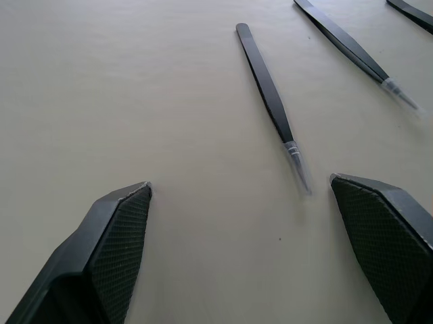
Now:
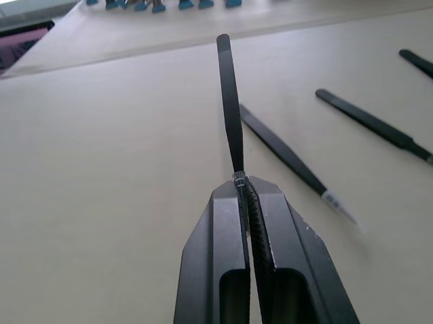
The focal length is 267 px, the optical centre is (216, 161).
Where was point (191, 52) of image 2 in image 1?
out of view
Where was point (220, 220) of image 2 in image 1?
moved
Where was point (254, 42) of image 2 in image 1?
out of view
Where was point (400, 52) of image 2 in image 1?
out of view
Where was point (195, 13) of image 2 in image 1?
out of view
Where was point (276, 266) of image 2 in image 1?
on the gripper
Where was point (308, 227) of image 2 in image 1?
on the gripper
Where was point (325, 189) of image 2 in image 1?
moved
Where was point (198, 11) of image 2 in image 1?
out of view
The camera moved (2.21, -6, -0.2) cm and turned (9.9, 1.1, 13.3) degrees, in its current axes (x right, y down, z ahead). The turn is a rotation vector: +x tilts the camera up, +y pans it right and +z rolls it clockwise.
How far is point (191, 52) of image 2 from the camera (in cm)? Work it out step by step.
Same point in image 1: out of view, so can't triangulate
Depth by eye ≈ 28.1 cm
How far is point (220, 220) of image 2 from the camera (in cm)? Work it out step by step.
Same point in image 1: it moved, so can't triangulate
Depth by eye ≈ 7.2 cm
